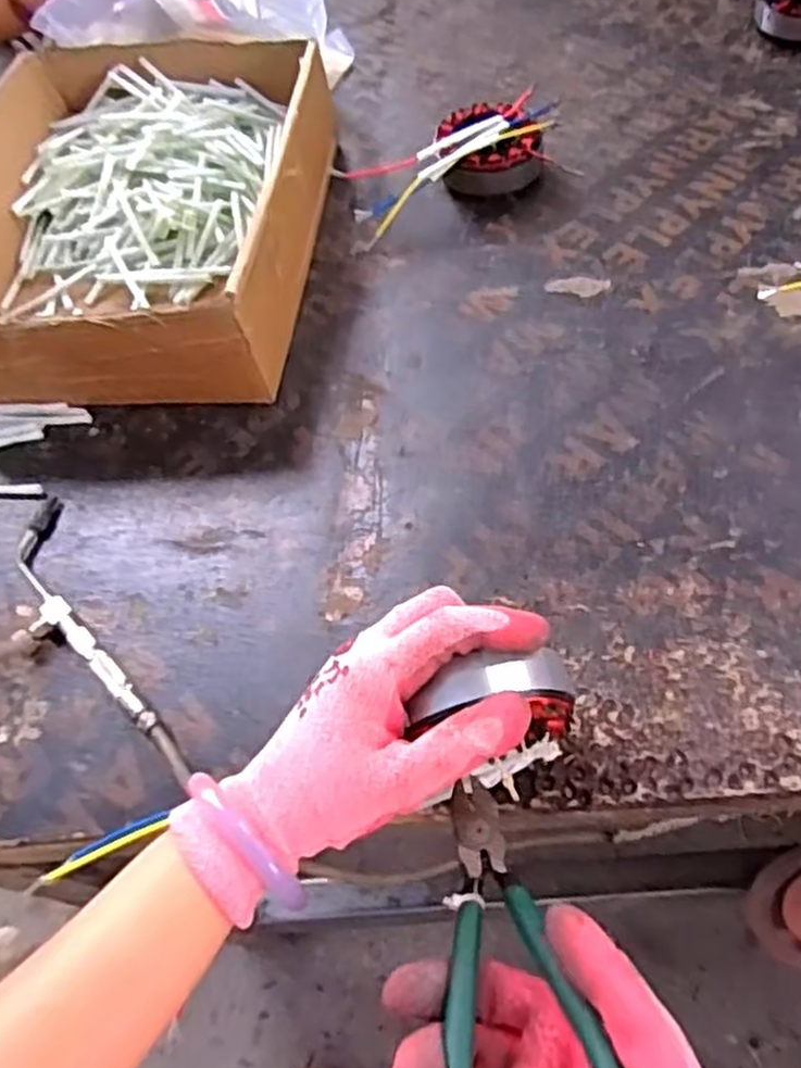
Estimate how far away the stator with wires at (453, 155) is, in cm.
65.5
